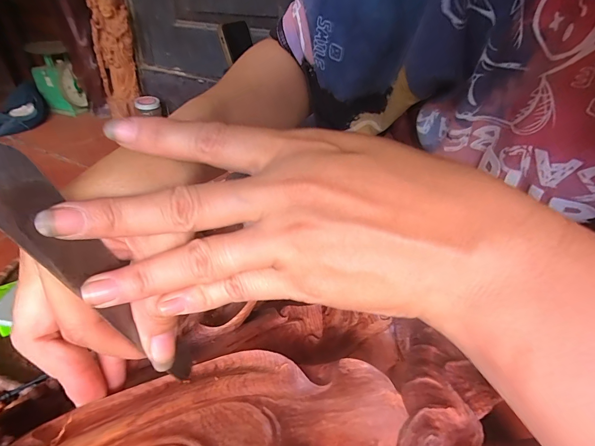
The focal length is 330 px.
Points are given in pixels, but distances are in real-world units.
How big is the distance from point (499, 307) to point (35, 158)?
101.5 cm

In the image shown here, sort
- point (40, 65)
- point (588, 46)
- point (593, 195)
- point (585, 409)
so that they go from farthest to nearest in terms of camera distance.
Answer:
1. point (40, 65)
2. point (593, 195)
3. point (588, 46)
4. point (585, 409)

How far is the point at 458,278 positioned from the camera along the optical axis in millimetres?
110

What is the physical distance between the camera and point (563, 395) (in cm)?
9.5

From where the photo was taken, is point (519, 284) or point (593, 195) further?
point (593, 195)

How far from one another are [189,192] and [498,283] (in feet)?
0.357

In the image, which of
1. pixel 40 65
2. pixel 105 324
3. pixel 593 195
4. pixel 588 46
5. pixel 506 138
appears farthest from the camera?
pixel 40 65

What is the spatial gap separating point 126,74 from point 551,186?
3.382ft

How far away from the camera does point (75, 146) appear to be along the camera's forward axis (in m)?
0.859

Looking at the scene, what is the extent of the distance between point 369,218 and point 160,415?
12.5cm

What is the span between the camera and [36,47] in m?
0.899

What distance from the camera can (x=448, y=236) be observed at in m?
0.111

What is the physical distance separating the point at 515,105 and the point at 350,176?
172 millimetres

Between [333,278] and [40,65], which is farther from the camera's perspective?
[40,65]

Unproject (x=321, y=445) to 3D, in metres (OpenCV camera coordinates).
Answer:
(0.011, 0.113, 0.171)

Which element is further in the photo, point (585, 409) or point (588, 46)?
point (588, 46)

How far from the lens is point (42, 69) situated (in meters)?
0.934

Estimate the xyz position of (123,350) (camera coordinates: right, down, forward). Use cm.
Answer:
(-7.6, 5.5, 13.8)

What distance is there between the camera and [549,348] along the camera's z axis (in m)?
0.098

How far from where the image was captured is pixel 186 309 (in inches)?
5.53

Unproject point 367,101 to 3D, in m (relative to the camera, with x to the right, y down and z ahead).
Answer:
(0.057, -0.102, 0.288)

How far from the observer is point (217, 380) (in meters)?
0.163

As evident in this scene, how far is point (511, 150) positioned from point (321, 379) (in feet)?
0.632
